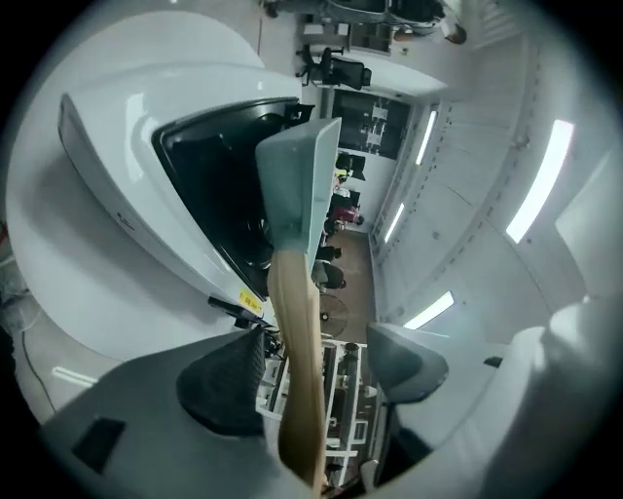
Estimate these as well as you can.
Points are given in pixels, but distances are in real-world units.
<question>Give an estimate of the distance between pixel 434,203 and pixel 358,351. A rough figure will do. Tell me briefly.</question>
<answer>I get 325 centimeters.</answer>
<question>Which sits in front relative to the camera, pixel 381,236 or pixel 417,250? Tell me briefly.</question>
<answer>Pixel 417,250, it seems.</answer>
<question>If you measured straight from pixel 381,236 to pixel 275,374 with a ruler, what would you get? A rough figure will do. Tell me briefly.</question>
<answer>Straight line: 488 centimeters.</answer>
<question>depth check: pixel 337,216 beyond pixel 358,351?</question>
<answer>Yes.</answer>
